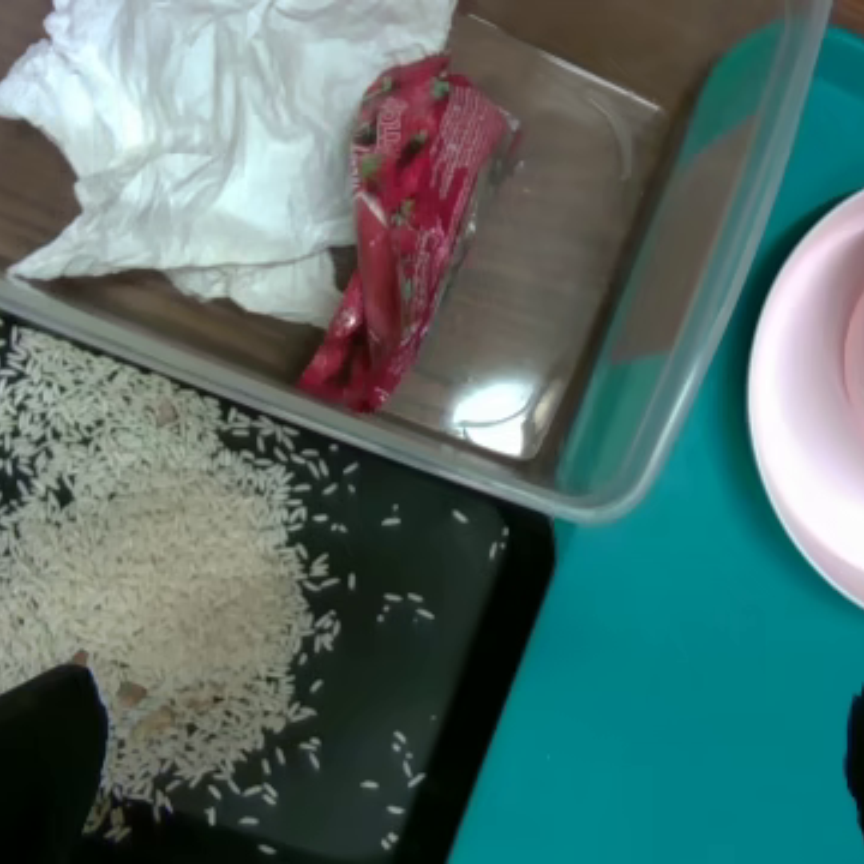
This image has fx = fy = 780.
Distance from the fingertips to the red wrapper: 21.7 centimeters.
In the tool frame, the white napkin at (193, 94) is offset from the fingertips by 9.6 centimeters left, 6.0 centimeters up and 21.2 centimeters forward.
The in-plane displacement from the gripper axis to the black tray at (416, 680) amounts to 2.5 centimeters left and 14.6 centimeters down.
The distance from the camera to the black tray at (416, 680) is 30.1 centimeters.
